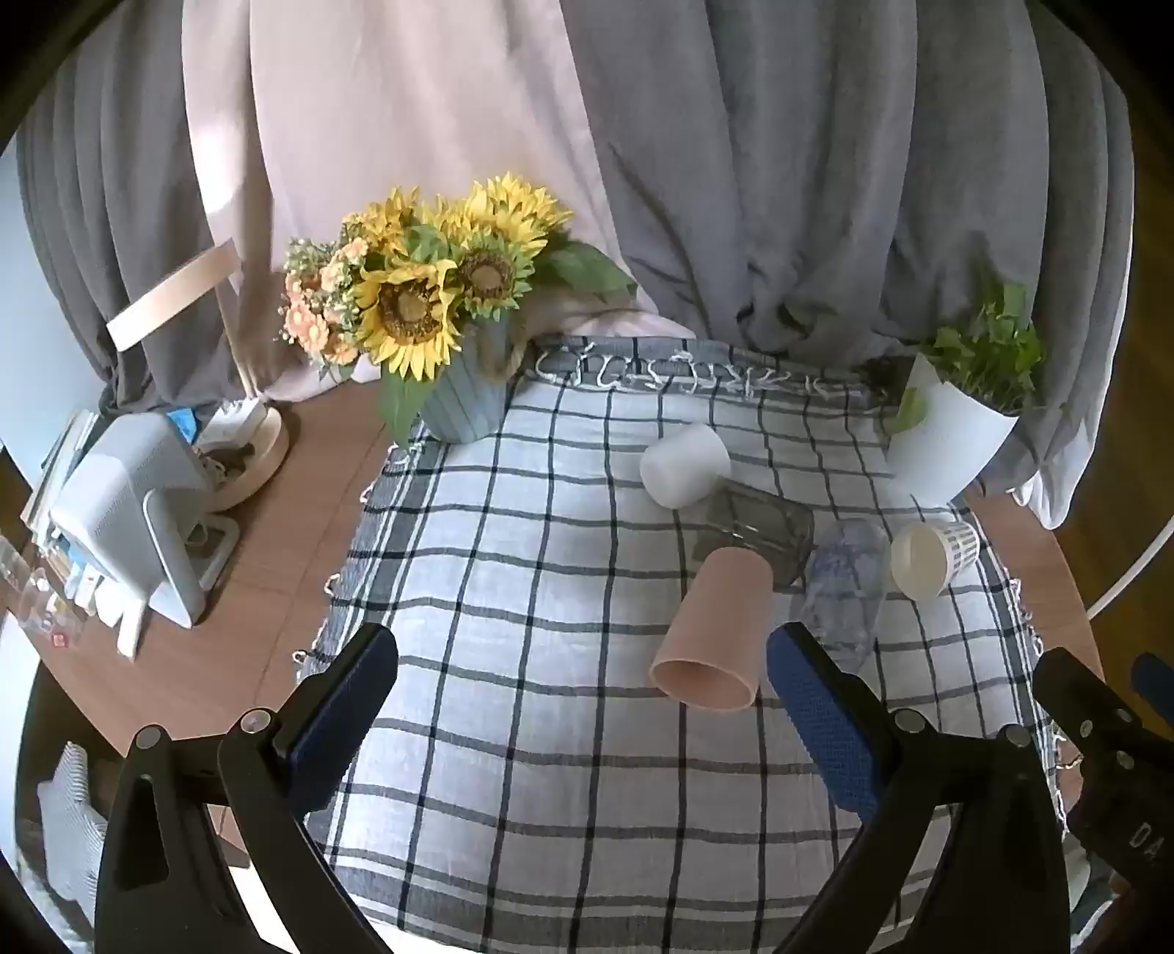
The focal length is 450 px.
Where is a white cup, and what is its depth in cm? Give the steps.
Location: (682, 468)
Opposite edges: (668, 436), (701, 499)
Size in the image = sqrt((701 - 668)^2 + (499 - 436)^2) = 71 px
Actual size: about 6.3 cm
Depth = focal length * actual size / size in the image = 450 * 6.3 / 71 = 39.9 cm
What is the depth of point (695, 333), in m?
0.552
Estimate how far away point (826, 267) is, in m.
0.388
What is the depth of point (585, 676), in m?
0.318
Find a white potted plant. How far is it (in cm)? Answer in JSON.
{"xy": [955, 435], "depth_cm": 33.9}
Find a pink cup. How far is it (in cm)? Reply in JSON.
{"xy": [695, 654], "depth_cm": 25.8}
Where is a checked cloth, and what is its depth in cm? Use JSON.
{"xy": [523, 796], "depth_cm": 25.7}
